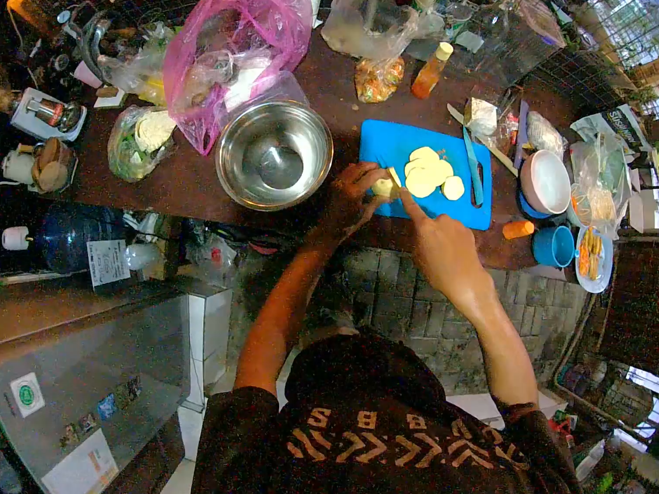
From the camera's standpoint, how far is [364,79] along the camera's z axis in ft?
1.53

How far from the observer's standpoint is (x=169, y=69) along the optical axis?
1.189 feet

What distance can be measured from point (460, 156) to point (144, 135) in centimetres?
67.8

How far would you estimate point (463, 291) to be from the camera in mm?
295

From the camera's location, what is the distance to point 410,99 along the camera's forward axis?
50.3 centimetres

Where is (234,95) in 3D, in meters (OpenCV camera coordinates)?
(-0.199, -0.314, 0.470)

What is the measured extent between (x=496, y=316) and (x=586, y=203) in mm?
582

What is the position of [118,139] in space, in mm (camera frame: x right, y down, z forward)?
(-467, -238, 418)

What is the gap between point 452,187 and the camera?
47.6 cm

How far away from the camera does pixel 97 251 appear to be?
0.68 meters

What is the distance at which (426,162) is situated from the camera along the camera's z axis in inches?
18.18

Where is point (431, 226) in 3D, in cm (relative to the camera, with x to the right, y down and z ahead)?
(13.0, -2.6, 32.5)

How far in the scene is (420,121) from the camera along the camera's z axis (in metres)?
0.50

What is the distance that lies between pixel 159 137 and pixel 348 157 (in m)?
0.41

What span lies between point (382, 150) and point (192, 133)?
0.37 meters

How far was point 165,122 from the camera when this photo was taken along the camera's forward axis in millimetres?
455
